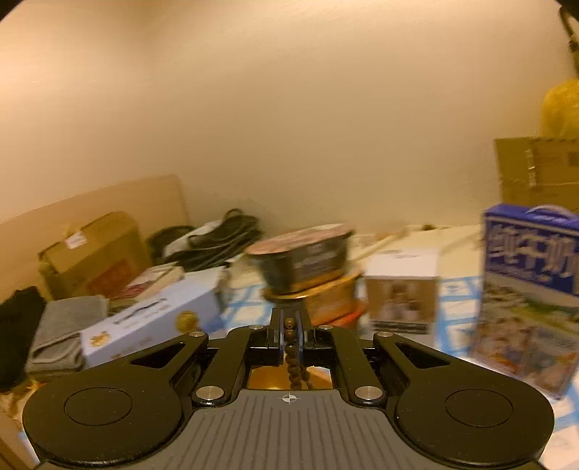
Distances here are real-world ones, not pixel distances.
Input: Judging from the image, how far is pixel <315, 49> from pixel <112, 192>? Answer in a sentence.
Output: The direct distance between pixel <315, 49> and pixel <112, 192> works out to 118.3 centimetres.
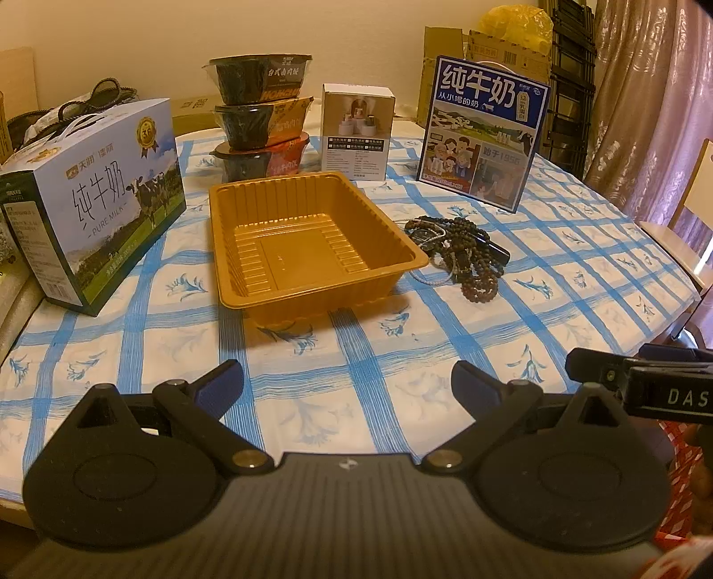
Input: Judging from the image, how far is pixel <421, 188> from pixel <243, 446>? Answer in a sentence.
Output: The direct distance between pixel <421, 188> and pixel <243, 446> works out to 65.9 centimetres.
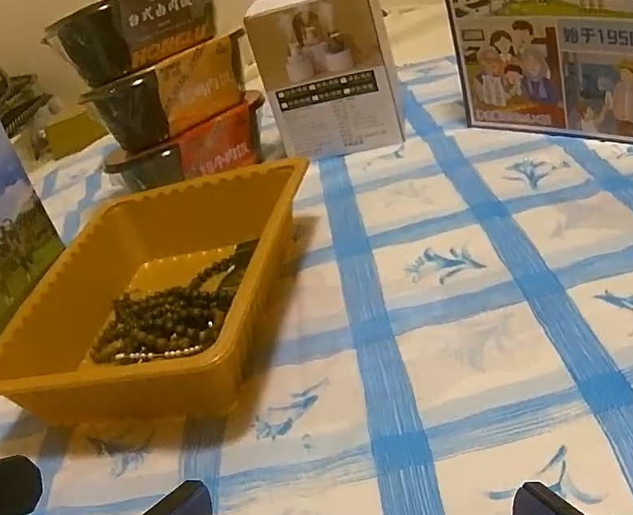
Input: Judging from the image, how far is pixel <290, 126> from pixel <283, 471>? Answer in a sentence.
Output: The direct distance between pixel <290, 126> and pixel <283, 471> works out to 44.6 centimetres.
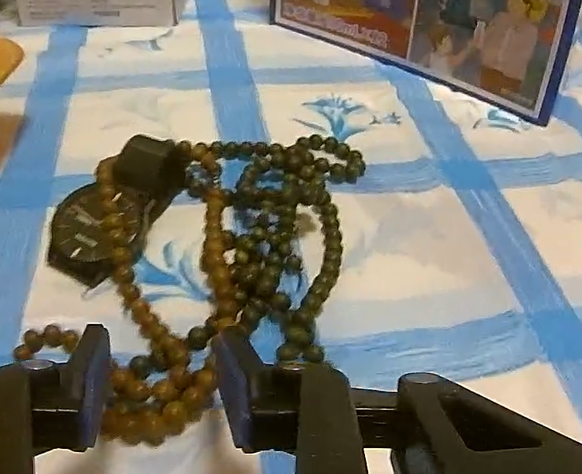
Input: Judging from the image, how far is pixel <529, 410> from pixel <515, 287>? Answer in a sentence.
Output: The direct distance between pixel <529, 410> and pixel <515, 287> works out to 6.4 centimetres.
